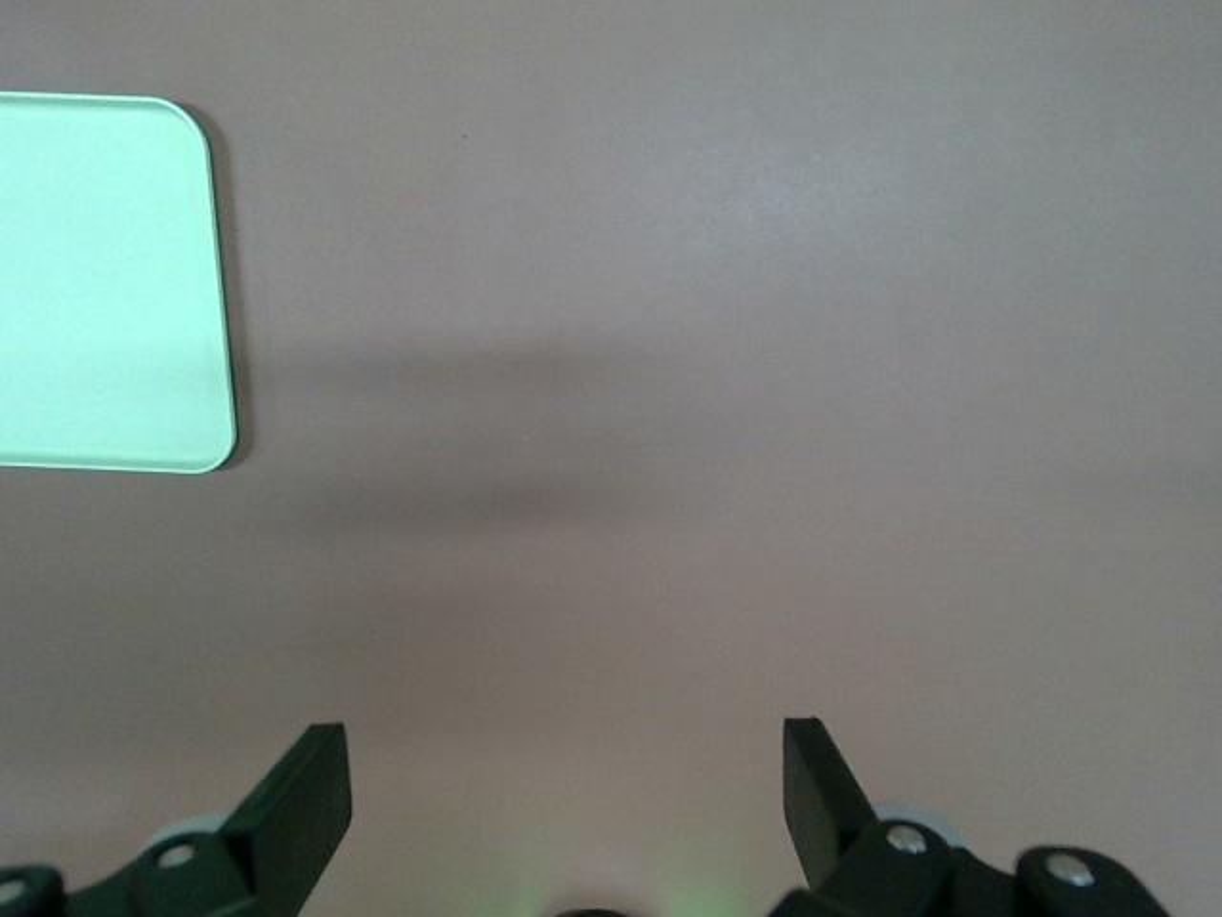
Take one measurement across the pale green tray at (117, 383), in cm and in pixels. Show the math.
Real span ~ 27.3 cm
Opposite edges: (118, 98), (118, 469)
Span in the image = 469 - 98 = 371 px
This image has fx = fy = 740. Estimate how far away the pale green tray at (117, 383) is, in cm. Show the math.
Depth = focal length * real span / span in the image = 740 * 27.3 / 371 = 54.5 cm
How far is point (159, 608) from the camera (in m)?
0.616
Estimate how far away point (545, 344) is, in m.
0.542
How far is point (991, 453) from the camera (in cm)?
54.8
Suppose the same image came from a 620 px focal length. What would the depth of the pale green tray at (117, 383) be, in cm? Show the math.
Depth = focal length * real span / span in the image = 620 * 27.3 / 371 = 45.6 cm
